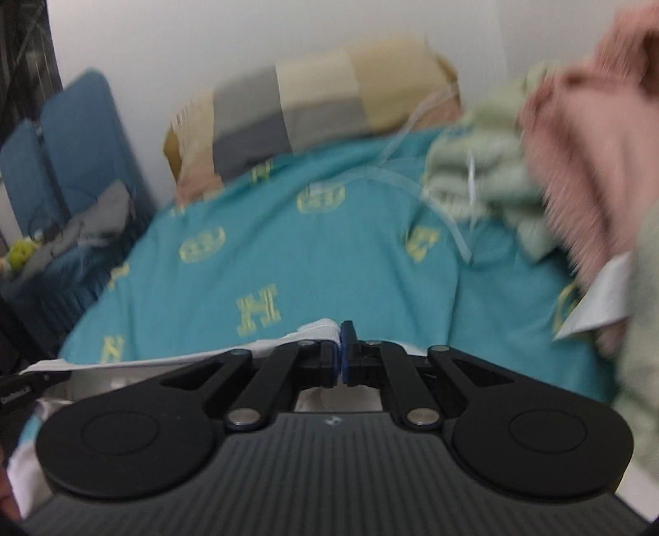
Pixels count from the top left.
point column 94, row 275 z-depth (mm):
616
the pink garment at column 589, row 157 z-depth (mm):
163
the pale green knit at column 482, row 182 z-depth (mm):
336
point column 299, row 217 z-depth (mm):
409
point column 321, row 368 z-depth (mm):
91
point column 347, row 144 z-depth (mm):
578
